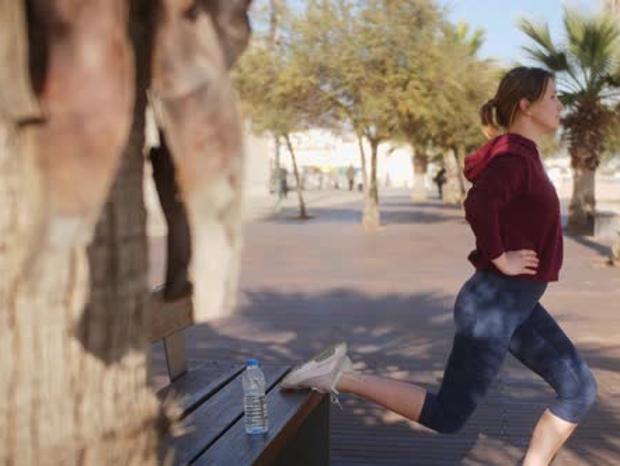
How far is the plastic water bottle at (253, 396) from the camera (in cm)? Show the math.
Opposite edges: (252, 358), (257, 434)
Physical span ≈ 26.2 cm
Apparent span = √((257 - 252)² + (434 - 358)²) = 76 px
Focal length ≈ 810 px
Distance from the camera = focal length × physical span / apparent span = 810 × 26.2 / 76 = 279.2 cm
